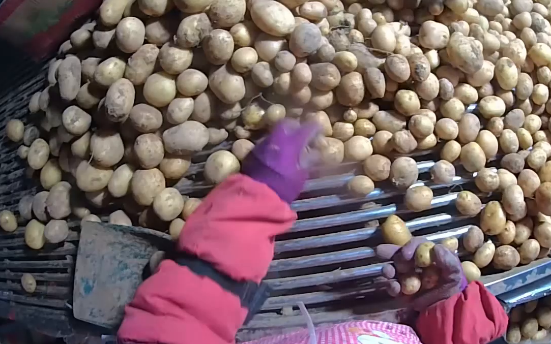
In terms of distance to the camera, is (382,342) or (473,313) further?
(473,313)

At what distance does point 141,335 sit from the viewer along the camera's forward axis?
0.269 meters

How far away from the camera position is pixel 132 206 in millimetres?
557

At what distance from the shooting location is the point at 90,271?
1.580ft

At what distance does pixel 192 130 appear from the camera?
0.488 metres

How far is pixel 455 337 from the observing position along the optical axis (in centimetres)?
30.0

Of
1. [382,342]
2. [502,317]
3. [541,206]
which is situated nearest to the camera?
[382,342]

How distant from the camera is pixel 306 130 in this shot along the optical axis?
1.366 ft

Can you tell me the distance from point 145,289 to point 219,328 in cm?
9.4

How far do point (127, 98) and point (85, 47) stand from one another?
0.225m

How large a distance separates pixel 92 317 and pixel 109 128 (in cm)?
33.8

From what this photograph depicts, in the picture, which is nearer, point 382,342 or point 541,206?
point 382,342

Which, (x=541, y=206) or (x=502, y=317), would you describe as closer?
(x=502, y=317)

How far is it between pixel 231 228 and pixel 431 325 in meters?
0.285

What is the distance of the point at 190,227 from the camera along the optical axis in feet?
1.167

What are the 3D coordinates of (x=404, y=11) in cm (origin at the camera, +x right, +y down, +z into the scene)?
(24.2, -31.2, 50.9)

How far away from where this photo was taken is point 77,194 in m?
0.569

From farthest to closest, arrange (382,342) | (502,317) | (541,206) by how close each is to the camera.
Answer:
(541,206) > (502,317) > (382,342)

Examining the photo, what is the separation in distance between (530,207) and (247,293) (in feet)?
1.614

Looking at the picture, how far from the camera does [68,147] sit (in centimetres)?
55.8

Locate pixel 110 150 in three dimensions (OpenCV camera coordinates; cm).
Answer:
(-28.3, -3.8, 48.5)

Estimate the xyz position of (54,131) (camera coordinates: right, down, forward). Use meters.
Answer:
(-0.486, -0.090, 0.559)

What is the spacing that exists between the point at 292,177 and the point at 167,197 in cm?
21.0
